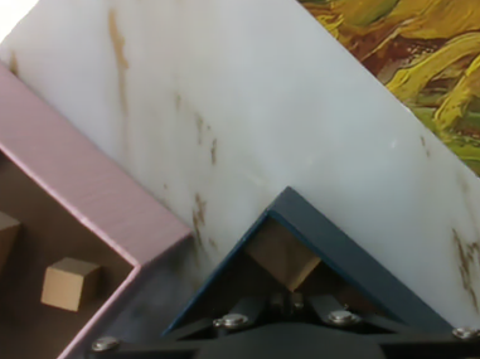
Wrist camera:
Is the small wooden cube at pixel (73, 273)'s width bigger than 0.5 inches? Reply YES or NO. YES
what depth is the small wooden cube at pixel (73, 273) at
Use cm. 28.2
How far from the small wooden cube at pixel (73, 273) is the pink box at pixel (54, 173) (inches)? 2.6
